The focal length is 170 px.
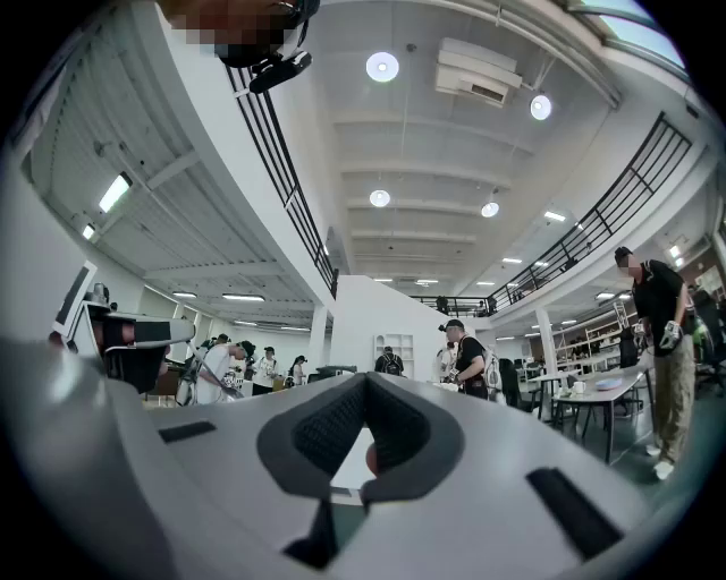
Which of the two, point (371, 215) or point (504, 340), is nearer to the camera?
point (371, 215)

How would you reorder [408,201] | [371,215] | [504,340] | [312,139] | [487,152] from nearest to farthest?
[312,139] < [487,152] < [408,201] < [371,215] < [504,340]

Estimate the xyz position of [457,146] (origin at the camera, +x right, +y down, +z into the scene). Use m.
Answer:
(2.571, -4.053, 3.671)

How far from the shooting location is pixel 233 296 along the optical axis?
3.45 metres

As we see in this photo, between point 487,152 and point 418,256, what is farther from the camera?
point 418,256

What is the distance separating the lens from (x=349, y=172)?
4869 millimetres

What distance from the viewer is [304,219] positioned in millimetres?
3000

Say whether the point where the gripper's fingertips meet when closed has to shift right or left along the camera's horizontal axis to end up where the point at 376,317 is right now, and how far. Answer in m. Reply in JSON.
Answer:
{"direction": "right", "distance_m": 0.265}

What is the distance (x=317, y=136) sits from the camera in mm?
2762

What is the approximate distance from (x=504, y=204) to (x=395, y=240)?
4.70 m

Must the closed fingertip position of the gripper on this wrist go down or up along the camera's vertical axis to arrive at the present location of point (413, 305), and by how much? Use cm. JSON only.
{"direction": "down", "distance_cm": 40.0}

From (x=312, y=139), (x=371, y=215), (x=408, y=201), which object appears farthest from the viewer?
(x=371, y=215)

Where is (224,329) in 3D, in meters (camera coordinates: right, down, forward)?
(-6.712, 1.860, 6.604)

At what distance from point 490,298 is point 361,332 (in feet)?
20.43

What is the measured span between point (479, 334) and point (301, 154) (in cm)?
872.9

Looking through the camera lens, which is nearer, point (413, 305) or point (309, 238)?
point (309, 238)

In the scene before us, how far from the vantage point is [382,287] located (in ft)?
16.81

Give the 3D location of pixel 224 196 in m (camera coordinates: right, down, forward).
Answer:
(-1.656, -1.084, 1.504)

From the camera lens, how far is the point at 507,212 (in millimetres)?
5003

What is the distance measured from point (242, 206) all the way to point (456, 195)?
6457 mm

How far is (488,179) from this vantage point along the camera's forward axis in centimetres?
432.1

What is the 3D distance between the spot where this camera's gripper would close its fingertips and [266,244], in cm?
226.1

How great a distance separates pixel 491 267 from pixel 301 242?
9.08 meters

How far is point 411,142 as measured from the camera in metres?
3.79

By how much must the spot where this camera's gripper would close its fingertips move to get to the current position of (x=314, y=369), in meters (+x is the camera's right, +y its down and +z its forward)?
(-1.080, 1.631, 3.214)

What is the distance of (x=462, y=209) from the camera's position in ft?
18.53

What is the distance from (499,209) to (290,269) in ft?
24.39
